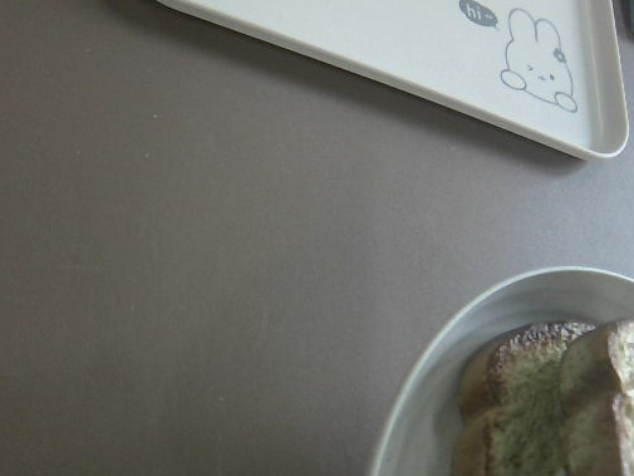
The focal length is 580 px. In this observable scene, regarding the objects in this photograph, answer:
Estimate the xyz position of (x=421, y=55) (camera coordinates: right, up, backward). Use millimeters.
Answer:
(56, 98, -319)

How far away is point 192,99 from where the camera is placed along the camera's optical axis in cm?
25.2

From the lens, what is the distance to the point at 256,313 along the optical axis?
23.3 cm

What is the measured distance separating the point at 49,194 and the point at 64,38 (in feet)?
0.22

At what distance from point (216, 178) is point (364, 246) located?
73mm

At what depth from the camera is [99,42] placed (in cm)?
24.2

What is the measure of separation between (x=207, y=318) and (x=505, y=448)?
11.7 centimetres

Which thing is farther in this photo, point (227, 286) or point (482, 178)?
point (482, 178)

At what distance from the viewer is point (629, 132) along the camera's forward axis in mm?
382

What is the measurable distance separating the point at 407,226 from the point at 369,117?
0.190 ft

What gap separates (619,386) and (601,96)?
285 millimetres

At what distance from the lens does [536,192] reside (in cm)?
32.6

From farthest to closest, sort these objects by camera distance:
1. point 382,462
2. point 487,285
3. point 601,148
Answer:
point 601,148 → point 487,285 → point 382,462

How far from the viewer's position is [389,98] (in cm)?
30.1

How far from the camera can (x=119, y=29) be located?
248 mm

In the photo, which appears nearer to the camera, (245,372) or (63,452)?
(63,452)

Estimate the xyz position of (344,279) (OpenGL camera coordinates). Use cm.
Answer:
(1.2, -1.8, -25.6)

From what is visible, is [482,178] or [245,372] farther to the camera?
[482,178]

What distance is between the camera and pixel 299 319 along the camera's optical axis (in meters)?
0.24

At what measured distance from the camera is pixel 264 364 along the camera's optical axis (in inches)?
8.94

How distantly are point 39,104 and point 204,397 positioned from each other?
12.7cm

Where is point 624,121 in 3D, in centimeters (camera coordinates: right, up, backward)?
(18.8, 7.1, -36.1)

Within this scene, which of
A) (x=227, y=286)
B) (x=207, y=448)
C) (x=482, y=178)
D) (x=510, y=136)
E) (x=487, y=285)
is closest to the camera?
(x=207, y=448)
